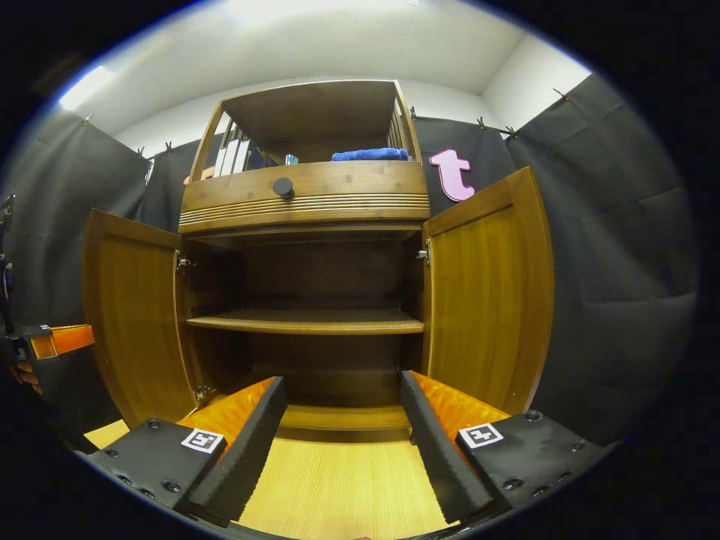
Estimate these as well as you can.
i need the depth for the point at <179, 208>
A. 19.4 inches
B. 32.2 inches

B.

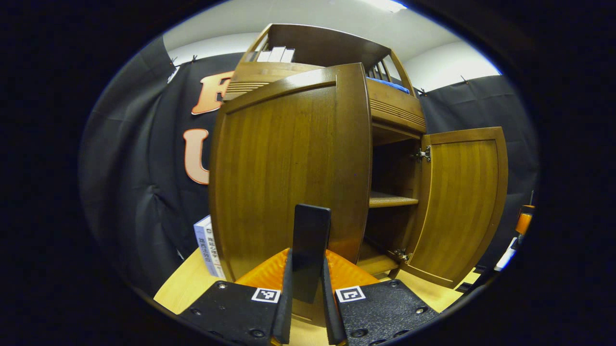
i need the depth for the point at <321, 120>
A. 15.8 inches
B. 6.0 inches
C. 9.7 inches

B.

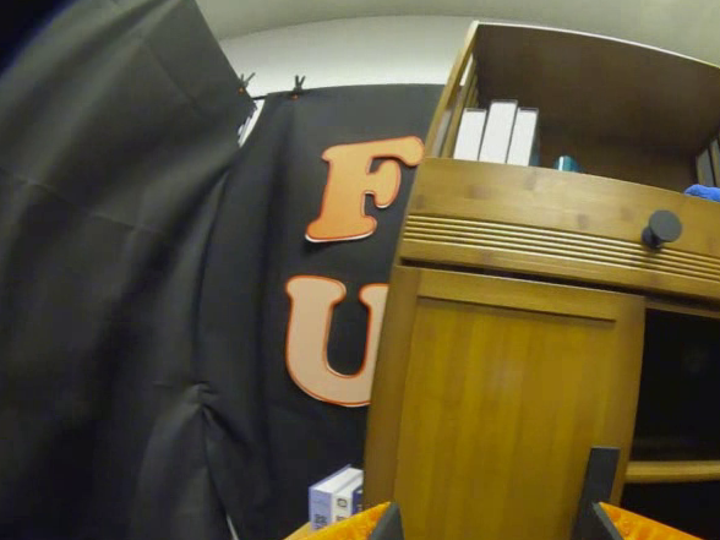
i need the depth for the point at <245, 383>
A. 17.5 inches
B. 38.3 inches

B.

